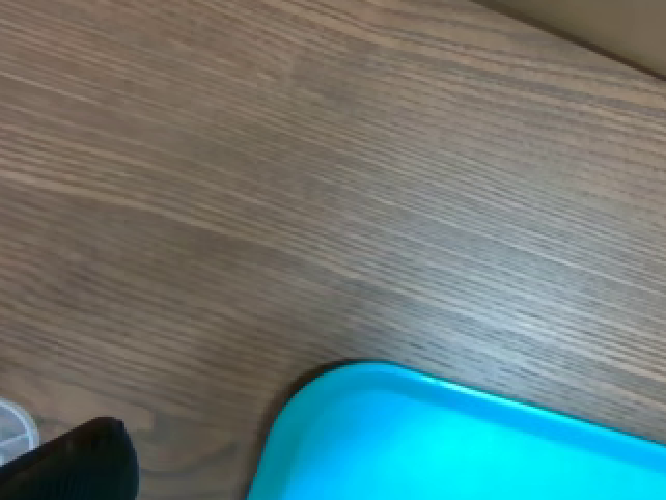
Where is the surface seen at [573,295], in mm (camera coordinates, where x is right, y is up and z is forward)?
(126, -24, 341)

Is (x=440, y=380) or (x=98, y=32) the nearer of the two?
(x=440, y=380)

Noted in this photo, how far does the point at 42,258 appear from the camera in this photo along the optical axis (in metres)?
0.342

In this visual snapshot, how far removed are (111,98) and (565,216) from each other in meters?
0.237

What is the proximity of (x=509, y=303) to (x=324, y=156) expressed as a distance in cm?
12.1

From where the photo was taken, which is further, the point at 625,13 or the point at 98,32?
the point at 98,32

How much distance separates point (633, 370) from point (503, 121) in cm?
15.0

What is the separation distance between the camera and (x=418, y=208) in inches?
13.59

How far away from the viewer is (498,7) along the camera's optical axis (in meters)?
0.361

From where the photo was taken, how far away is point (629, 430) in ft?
1.091

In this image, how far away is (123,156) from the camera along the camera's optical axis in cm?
34.7

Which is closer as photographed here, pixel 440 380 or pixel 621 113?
pixel 440 380

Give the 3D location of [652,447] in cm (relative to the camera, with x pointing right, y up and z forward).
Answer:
(16.0, -10.0, 32.1)

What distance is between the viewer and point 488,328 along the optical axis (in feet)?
1.111

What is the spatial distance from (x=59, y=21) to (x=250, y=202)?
12.8cm

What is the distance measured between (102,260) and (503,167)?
0.662 feet

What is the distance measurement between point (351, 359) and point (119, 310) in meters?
0.111

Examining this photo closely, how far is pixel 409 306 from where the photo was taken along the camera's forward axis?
340 millimetres

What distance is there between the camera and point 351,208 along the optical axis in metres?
0.345

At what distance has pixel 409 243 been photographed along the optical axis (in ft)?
1.126

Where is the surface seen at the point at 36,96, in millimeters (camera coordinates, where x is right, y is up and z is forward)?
(-139, 74, 350)
